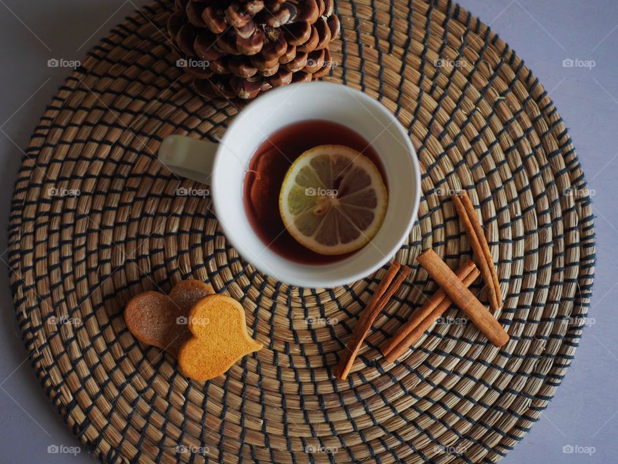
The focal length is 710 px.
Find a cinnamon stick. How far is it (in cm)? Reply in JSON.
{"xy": [479, 247], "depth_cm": 40.7}
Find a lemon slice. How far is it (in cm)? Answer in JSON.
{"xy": [333, 200], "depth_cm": 38.5}
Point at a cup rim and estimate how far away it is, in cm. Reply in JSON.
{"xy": [364, 268], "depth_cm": 34.5}
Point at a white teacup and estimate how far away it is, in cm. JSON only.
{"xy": [274, 118], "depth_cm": 36.5}
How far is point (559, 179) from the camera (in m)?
0.42
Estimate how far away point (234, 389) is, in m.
0.41
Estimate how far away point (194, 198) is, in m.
0.41
